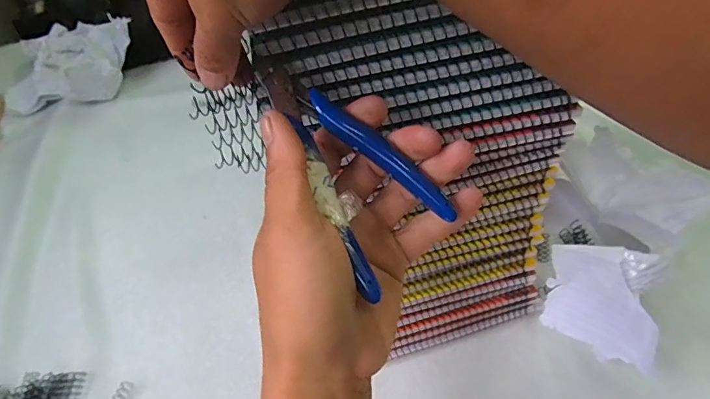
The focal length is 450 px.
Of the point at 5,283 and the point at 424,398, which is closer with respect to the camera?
the point at 424,398

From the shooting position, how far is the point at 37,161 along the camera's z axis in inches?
28.00

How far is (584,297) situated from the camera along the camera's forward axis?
395mm

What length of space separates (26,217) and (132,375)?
0.327 m

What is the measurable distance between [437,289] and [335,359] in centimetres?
23.4

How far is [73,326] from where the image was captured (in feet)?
1.627

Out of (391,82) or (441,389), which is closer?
(391,82)

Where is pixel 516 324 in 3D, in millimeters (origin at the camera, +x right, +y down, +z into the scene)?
(158, 122, 441)

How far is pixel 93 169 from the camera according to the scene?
0.681 m

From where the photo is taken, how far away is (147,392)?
434 mm

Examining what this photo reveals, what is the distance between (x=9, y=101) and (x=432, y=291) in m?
0.850

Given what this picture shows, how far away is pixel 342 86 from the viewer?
0.821ft

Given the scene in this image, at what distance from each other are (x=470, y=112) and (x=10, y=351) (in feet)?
1.704

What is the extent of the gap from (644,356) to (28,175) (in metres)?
0.814

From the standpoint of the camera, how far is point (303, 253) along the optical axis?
0.557 ft

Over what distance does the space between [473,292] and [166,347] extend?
1.041 feet

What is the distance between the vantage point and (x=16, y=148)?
0.744 metres

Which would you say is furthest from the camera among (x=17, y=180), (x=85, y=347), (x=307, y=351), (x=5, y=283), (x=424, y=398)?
(x=17, y=180)

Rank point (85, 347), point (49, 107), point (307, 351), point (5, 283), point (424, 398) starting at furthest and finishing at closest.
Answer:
point (49, 107)
point (5, 283)
point (85, 347)
point (424, 398)
point (307, 351)

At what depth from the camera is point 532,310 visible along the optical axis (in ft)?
1.460

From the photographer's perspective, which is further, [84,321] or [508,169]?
[84,321]

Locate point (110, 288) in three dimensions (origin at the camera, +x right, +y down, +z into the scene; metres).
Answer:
(-0.288, 0.105, 0.533)

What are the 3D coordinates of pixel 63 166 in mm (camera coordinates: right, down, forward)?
(-450, -52, 695)
